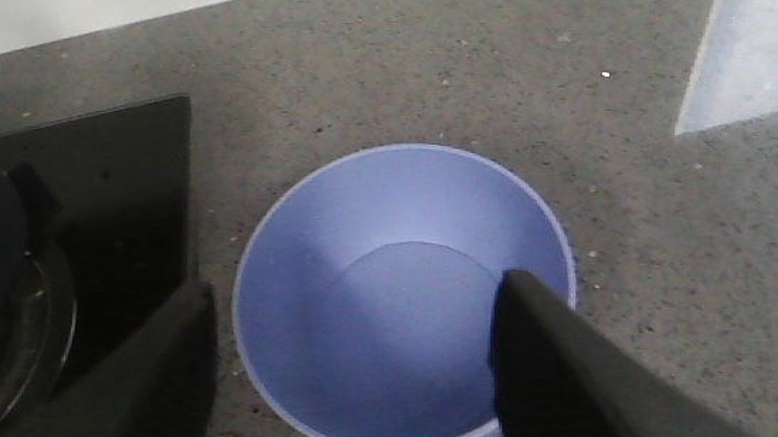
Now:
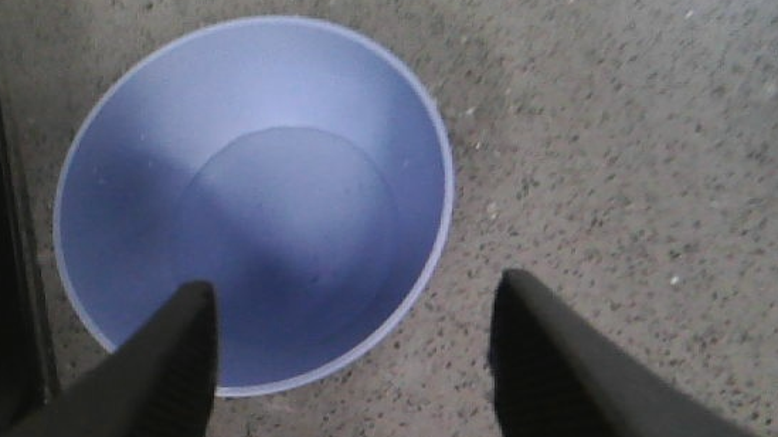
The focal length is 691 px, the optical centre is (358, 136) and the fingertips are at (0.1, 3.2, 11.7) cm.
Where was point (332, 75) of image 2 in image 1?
[473, 201]
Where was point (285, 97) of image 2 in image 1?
[428, 215]
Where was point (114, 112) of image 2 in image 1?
[286, 211]
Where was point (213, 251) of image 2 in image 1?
[347, 340]
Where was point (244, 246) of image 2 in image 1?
[375, 340]
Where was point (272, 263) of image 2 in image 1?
[398, 359]
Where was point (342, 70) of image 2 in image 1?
[482, 197]
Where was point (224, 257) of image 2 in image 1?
[356, 346]
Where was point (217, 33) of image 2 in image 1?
[379, 153]
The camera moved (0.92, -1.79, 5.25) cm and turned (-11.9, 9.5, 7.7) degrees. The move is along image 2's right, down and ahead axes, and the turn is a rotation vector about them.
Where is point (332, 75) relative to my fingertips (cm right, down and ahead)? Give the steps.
Match in image 1: (473, 201)
Lens distortion: small
With the camera's turn undone = (473, 201) rotated by (11.9, -9.5, -7.7) degrees = (355, 49)
Disparity in y = 49 - 75 = -26 px
Pixels from centre = 49 - 136 = -87 px
Depth = (focal length * move down - pixels from centre * move ahead) / disparity = (691 * (-1.79) - (-87) * 5.25) / (-26) = (-1236.89 - (-456.75)) / (-26) = -780.14 / (-26) = 30.0 cm
Right of the camera = (x - centre x) * depth / focal length = (332 - 358) * 30.0 / 691 = -1.1 cm
Down from the camera = (y - centre y) * depth / focal length = (75 - 136) * 30.0 / 691 = -2.6 cm
From the fingertips = (right, down, depth) - fingertips = (-1.1, -2.6, 30.0) - (0.1, 3.2, 11.7) = (-1.2, -5.8, 18.3) cm
Between the fingers? no
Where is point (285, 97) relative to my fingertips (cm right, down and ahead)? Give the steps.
Match in image 1: (428, 215)
Lens distortion: small
With the camera's turn undone = (428, 215) rotated by (11.9, -9.5, -7.7) degrees = (313, 69)
Disparity in x = 313 - 285 = 28 px
Pixels from centre = 313 - 358 = -45 px
Depth = (focal length * move right - pixels from centre * move ahead) / disparity = (691 * 0.92 - (-45) * 5.25) / 28 = (635.72 - (-236.25)) / 28 = 871.97 / 28 = 31.1 cm
Right of the camera = (x - centre x) * depth / focal length = (285 - 358) * 31.1 / 691 = -3.3 cm
Down from the camera = (y - centre y) * depth / focal length = (97 - 136) * 31.1 / 691 = -1.8 cm
From the fingertips = (right, down, depth) - fingertips = (-3.3, -1.8, 31.1) - (0.1, 3.2, 11.7) = (-3.4, -5.0, 19.4) cm
Between the fingers? no
